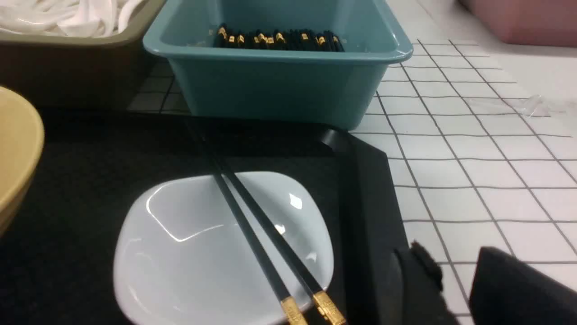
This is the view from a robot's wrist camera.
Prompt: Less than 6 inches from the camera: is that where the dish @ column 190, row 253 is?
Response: Nope

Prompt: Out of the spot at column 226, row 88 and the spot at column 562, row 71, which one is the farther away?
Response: spot at column 562, row 71

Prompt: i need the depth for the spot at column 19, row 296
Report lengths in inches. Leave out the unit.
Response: 10.0

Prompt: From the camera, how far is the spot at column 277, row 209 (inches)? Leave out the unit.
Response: 11.3

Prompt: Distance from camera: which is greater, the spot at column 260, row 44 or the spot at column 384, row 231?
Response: spot at column 260, row 44

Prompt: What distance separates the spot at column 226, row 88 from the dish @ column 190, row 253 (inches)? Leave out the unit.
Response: 6.5

